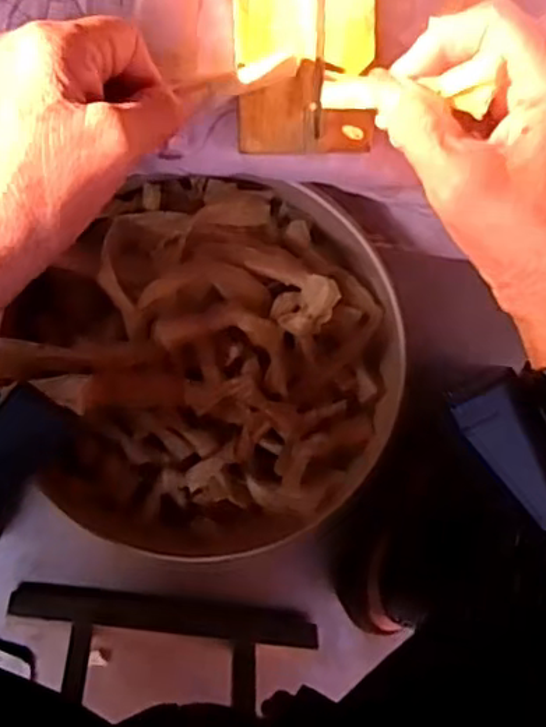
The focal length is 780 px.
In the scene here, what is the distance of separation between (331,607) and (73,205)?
605 millimetres

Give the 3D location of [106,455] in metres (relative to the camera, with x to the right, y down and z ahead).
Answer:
(-0.112, 0.061, 0.516)

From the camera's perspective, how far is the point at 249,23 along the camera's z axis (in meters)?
0.342

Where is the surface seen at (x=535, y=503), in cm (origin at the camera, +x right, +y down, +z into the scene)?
(10.1, 5.4, 31.5)

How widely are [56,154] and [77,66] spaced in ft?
0.113

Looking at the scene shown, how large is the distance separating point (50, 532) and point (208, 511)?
272mm

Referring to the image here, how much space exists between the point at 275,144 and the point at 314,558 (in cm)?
52.5

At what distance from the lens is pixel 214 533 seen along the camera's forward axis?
522 millimetres

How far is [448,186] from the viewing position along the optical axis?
0.290m

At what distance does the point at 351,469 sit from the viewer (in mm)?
528

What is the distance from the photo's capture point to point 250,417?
0.505 metres

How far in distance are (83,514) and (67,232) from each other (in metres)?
0.286

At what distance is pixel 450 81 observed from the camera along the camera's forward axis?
1.007ft

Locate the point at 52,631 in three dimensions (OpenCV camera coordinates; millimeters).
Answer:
(-211, 253, 736)

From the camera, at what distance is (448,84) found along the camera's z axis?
0.307 metres

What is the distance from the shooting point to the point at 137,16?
0.347m

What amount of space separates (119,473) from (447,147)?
1.058 feet

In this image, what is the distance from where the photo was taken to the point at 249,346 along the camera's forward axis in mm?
509
